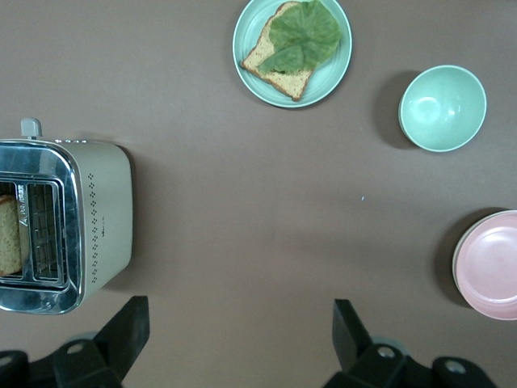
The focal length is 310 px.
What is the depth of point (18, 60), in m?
0.562
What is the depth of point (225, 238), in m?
0.599
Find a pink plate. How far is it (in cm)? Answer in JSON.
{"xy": [491, 265], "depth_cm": 56.6}
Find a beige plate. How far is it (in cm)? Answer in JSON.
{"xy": [456, 260], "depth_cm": 55.7}
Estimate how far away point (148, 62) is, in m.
0.553
